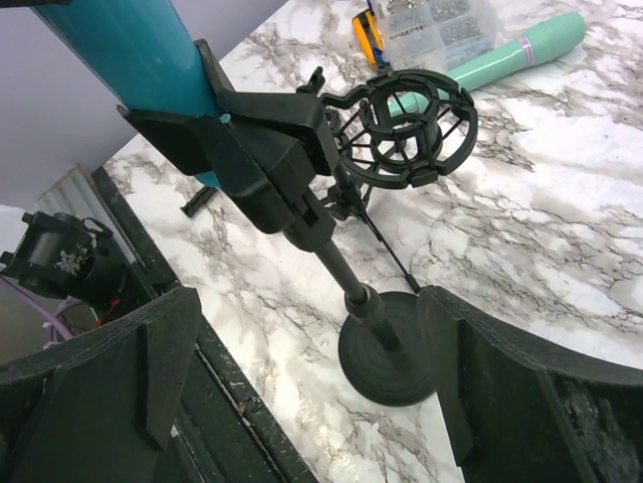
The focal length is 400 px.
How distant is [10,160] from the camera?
62.9 cm

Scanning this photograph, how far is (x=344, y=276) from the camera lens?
0.233m

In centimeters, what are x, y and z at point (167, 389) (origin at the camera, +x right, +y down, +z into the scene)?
(-4.7, 4.4, 11.7)

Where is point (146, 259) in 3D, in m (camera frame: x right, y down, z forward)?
(-0.251, 0.022, 0.553)

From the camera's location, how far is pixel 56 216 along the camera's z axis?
0.441m

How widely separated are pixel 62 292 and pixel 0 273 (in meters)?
0.066

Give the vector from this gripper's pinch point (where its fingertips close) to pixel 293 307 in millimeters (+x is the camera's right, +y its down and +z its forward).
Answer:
(-28, 52, 295)

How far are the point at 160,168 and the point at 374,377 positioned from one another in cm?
47.0

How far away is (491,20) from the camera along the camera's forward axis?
529 mm

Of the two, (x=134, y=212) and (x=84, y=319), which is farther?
(x=134, y=212)

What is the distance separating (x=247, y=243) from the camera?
505 millimetres

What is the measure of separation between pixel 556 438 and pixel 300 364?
368mm

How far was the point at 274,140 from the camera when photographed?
0.477 ft

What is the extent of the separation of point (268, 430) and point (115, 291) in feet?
0.924

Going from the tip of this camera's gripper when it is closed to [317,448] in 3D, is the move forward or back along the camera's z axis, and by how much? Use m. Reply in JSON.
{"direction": "forward", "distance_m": 0.223}

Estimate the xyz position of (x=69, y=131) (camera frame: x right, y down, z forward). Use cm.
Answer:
(-43.0, -19.0, 66.0)

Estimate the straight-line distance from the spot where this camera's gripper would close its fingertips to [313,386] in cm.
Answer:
27.9

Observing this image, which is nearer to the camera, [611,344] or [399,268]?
[611,344]

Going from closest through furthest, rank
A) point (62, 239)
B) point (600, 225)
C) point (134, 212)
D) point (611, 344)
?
point (611, 344) < point (600, 225) < point (62, 239) < point (134, 212)

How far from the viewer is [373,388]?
369 millimetres

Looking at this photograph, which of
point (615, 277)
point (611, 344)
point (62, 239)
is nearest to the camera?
point (611, 344)

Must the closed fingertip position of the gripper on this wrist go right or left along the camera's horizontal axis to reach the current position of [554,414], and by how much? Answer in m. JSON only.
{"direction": "right", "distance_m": 0.043}

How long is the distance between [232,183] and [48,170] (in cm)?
70.9

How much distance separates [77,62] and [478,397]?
73.7 cm

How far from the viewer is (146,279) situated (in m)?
0.534

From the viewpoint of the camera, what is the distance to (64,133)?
655 mm

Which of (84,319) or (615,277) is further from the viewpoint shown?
(84,319)
